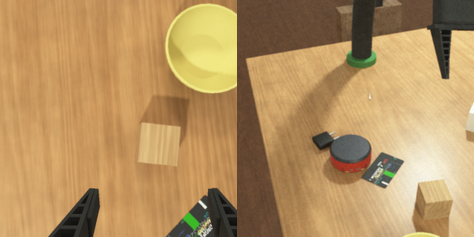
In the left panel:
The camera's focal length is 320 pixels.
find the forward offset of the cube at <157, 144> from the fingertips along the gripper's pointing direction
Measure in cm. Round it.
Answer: 19 centimeters.
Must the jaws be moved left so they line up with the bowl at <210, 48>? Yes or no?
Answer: no
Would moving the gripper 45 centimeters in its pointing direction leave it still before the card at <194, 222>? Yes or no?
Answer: no
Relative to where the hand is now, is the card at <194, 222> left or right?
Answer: Confirmed: right.
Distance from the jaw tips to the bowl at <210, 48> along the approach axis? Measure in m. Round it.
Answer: Around 0.30 meters forward.
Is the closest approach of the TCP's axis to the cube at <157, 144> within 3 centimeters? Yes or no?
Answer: no
